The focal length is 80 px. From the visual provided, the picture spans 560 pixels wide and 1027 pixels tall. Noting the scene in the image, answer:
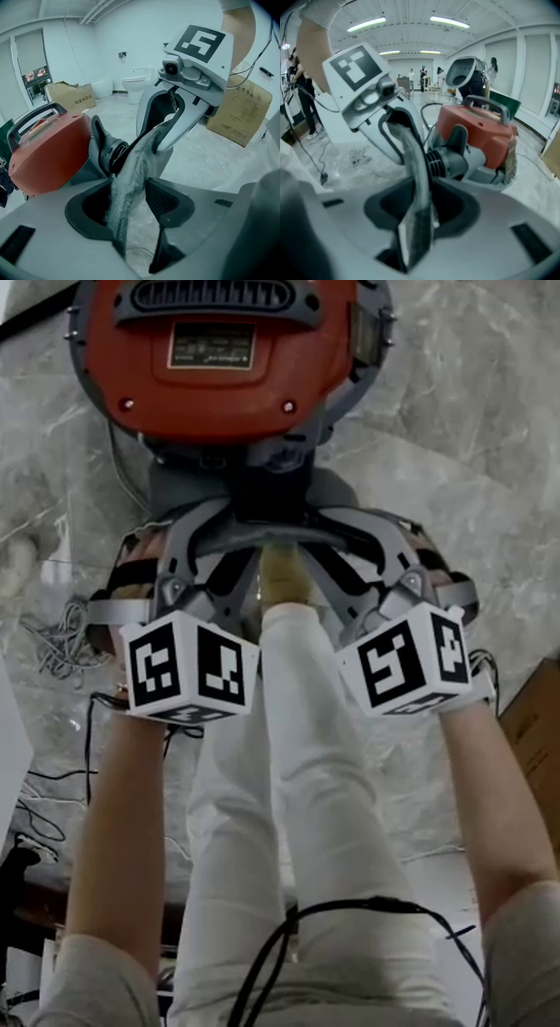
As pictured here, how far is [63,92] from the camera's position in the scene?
0.862m

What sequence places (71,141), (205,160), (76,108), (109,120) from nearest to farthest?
(71,141), (205,160), (109,120), (76,108)

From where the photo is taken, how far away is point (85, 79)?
1798 millimetres

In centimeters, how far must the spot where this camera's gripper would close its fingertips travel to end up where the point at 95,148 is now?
7.2

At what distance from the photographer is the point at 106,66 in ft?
6.004

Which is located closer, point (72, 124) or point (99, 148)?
point (72, 124)

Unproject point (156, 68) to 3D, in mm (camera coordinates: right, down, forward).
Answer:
(376, -1481, 1404)

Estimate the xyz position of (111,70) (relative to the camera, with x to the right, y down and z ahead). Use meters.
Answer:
(-0.781, -2.044, 1.876)

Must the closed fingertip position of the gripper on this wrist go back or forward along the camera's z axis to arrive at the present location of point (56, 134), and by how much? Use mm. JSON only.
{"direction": "back", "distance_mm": 41}

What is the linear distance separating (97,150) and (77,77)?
9.394ft

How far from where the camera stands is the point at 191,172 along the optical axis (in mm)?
491

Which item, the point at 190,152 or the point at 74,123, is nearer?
the point at 74,123

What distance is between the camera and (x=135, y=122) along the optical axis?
94.8 cm

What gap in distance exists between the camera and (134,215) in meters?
0.336

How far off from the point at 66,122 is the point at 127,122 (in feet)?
2.926

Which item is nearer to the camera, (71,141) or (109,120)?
(71,141)

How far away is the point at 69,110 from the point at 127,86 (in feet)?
3.479

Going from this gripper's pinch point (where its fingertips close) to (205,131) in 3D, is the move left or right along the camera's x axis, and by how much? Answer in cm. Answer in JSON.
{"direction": "right", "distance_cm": 74.8}

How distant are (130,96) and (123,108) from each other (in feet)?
0.939

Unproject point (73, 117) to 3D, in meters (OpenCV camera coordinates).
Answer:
(-0.108, -0.038, 0.108)

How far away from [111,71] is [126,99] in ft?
4.157

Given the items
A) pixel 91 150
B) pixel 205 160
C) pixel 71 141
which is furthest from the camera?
pixel 205 160

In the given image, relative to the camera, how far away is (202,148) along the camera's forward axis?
0.642m

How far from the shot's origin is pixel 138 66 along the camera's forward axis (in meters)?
1.521

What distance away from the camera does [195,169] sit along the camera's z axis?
0.509 m

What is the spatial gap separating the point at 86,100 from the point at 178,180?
1779 mm

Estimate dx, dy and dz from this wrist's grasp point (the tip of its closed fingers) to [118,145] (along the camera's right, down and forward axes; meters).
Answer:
(-0.027, -0.043, 0.009)
